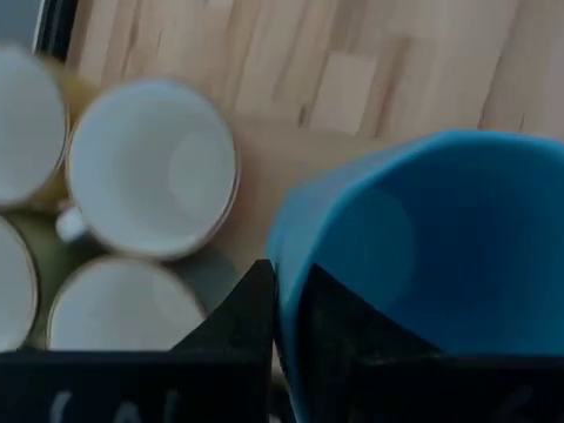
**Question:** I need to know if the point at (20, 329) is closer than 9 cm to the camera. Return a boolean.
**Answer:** False

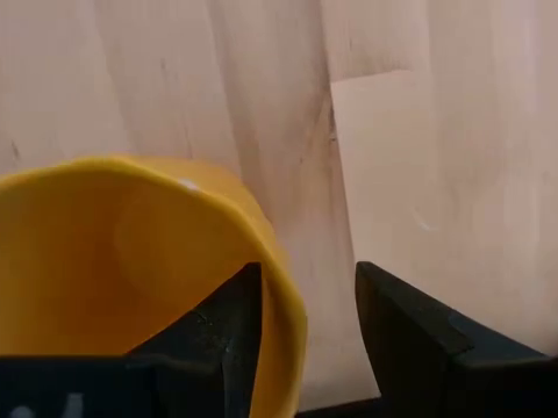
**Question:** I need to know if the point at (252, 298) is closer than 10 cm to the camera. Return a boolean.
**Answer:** True

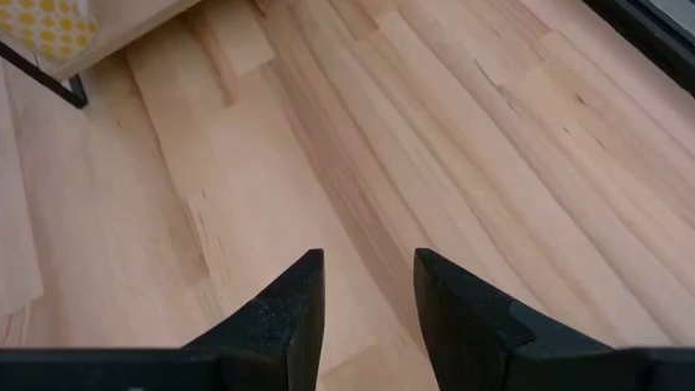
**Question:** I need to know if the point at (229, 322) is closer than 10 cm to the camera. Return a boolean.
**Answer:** True

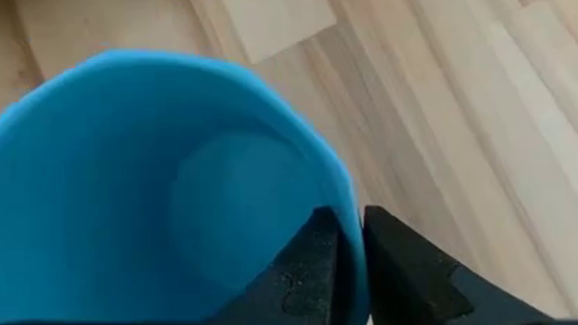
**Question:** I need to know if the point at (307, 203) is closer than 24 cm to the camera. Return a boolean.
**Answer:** True

